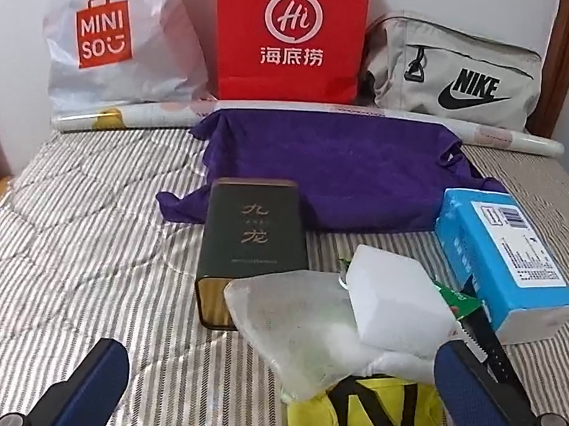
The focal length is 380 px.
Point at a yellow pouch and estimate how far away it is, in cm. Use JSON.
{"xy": [366, 425], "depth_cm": 20.9}
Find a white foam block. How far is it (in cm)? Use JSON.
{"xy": [398, 301], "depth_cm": 20.1}
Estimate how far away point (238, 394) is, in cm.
25.3
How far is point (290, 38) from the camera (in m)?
0.523
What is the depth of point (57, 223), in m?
0.370
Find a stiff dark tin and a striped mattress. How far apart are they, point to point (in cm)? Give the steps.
Stiff dark tin: at (250, 245), depth ≈ 27.4 cm
Striped mattress: at (70, 276), depth ≈ 31.8 cm
Difference across the image ≈ 17.8 cm
Depth difference = 31.8 - 27.4 = 4.4 cm
Distance = √(difference across the image² + depth difference²) = √(17.8² + 4.4²) = 18.3 cm
